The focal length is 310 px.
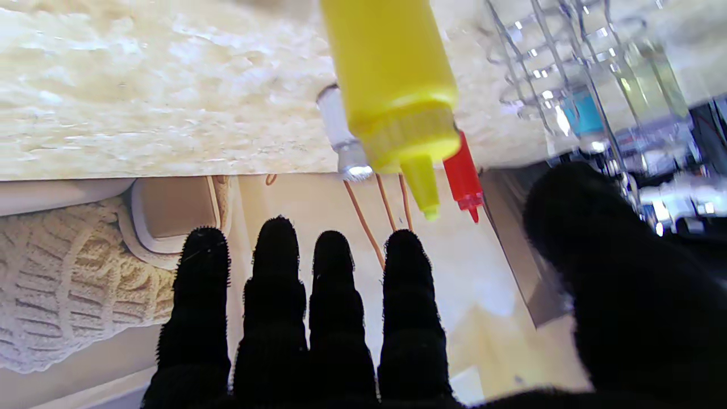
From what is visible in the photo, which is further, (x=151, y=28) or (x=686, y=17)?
(x=686, y=17)

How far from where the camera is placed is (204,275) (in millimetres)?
103

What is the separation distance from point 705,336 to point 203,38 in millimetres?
261

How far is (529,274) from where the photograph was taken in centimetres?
80.6

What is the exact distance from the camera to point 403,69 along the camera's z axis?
0.113 meters

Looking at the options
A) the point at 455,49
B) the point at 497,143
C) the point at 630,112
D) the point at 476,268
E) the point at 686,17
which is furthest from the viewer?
the point at 476,268

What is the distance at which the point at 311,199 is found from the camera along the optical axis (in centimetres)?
56.5

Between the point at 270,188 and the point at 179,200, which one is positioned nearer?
the point at 179,200

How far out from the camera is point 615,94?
467 mm

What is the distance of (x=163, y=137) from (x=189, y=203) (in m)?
0.129

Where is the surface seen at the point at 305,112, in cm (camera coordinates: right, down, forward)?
(-4.9, -10.1, 34.8)

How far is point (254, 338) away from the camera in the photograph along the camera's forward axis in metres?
0.090

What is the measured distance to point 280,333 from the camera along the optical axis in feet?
0.299

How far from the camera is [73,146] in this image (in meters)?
0.306

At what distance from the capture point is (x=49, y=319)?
11.94 inches

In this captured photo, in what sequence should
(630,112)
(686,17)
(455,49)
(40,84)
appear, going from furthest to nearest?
(630,112) > (686,17) > (455,49) > (40,84)

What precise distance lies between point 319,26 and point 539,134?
2.003 feet

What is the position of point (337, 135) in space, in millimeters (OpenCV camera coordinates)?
(-12, -65, 300)

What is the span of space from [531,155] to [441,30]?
2.453 ft

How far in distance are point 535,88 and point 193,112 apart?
0.429 m

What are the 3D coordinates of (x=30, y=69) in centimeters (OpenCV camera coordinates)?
(-21.2, -8.9, 20.1)

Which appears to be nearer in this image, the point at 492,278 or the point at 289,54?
the point at 289,54

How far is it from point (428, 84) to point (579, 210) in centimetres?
7.2
